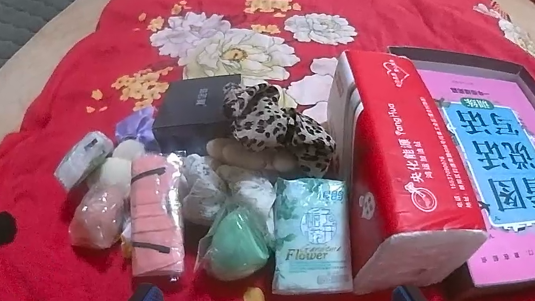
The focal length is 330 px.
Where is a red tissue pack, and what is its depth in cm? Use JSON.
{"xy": [407, 175], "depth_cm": 18.1}
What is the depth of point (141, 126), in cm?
29.7
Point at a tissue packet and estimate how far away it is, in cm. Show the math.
Pixel: (314, 244)
Opposite edges: (312, 178), (312, 293)
Span in the image = 293 - 178 = 115 px
True span ≈ 7.7 cm
Distance = focal length * true span / span in the image = 330 * 7.7 / 115 = 22.1 cm
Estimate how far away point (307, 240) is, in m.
0.208
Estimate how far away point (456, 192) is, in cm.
17.5
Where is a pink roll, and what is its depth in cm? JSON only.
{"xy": [157, 225], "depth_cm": 22.5}
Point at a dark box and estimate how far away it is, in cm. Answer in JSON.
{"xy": [194, 114], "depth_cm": 26.1}
